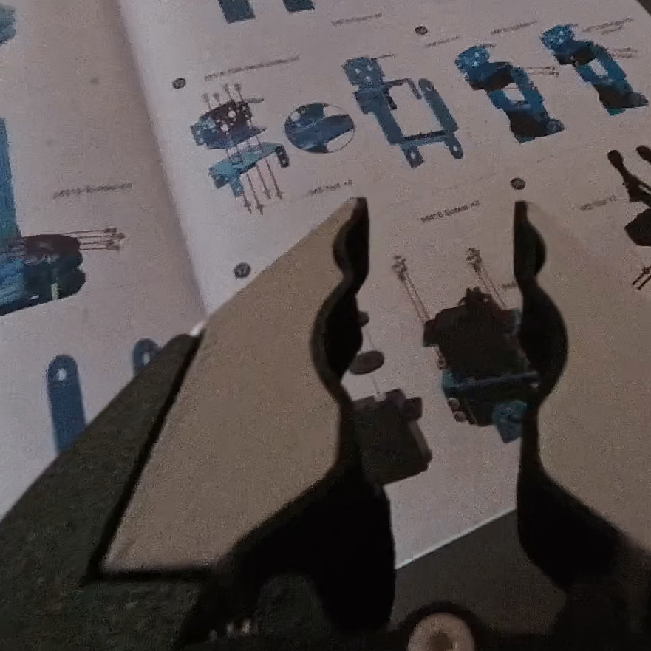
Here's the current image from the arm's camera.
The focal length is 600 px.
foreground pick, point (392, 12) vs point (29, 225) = Point (29, 225).
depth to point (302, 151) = 20.7cm.
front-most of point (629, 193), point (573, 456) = Point (573, 456).
